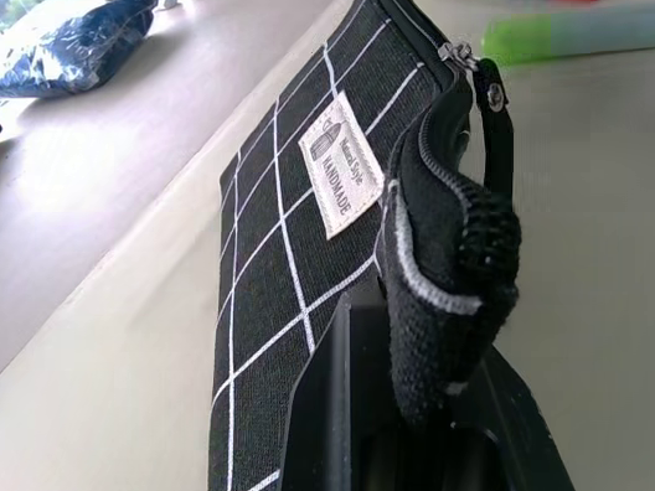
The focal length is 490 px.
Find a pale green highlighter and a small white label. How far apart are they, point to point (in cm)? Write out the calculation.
Pale green highlighter: at (613, 30), depth ≈ 22.6 cm
Small white label: at (343, 163), depth ≈ 15.8 cm
Difference across the image ≈ 14.8 cm
Depth difference = 22.6 − 15.8 = 6.8 cm
Distance = √(difference across the image² + depth difference²) = √(14.8² + 6.8²) = 16.3 cm
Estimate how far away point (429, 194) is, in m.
0.068
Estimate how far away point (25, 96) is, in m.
0.470
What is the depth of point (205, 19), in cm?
51.6
